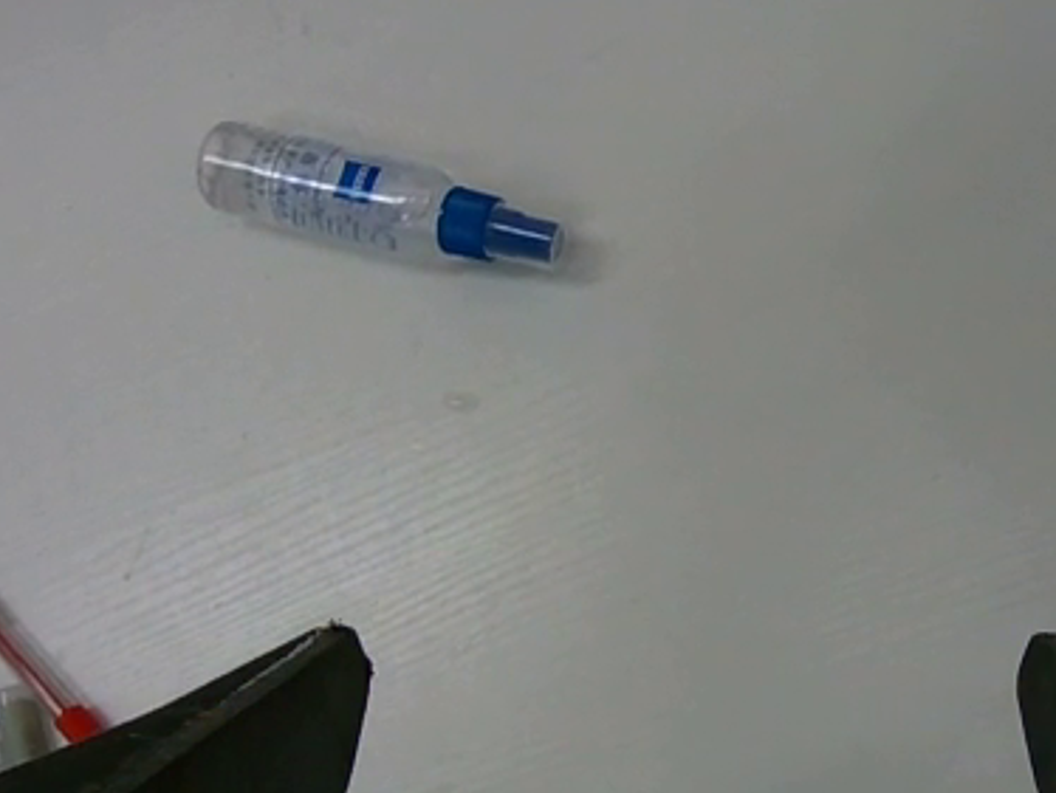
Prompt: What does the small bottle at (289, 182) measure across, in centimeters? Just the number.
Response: 3.1

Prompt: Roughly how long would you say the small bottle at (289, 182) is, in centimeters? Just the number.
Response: 13.1

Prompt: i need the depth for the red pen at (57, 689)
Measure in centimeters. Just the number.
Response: 37.7

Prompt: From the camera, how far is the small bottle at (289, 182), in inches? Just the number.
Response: 14.6

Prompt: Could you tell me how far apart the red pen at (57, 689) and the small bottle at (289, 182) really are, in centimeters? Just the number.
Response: 19.0

